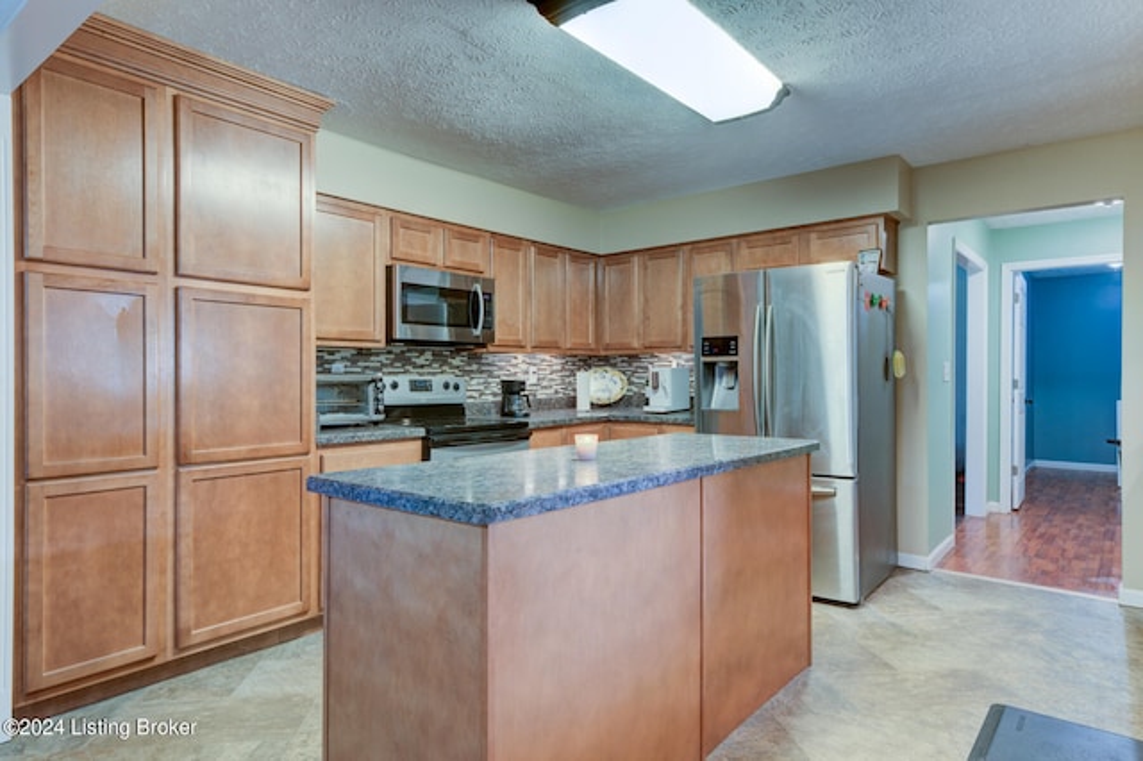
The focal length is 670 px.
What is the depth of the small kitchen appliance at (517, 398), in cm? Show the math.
Edges: (515, 379), (515, 418)
Physical size ≈ 26.5 cm
Apparent size = 418 − 379 = 39 px
Distance = focal length × physical size ÷ apparent size = 670 × 26.5 ÷ 39 = 455.3 cm
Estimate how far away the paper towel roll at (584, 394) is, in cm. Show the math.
Edges: (583, 370), (583, 412)
Physical size ≈ 33.2 cm
Apparent size = 412 − 370 = 42 px
Distance = focal length × physical size ÷ apparent size = 670 × 33.2 ÷ 42 = 529.6 cm
